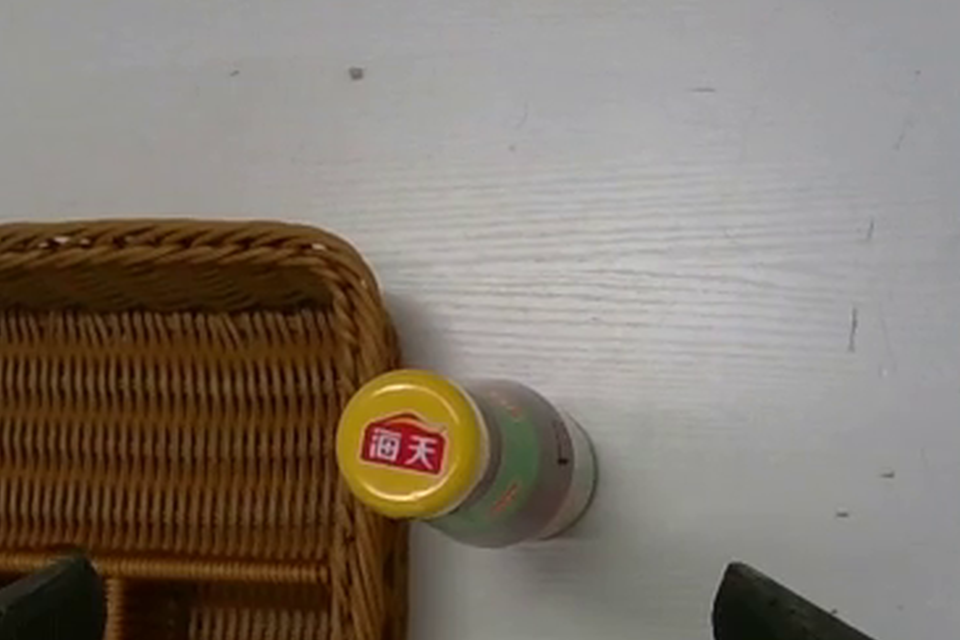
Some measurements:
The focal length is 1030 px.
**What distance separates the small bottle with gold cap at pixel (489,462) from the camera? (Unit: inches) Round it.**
approx. 9 in

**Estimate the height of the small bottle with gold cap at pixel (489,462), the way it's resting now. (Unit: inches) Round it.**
approx. 7 in

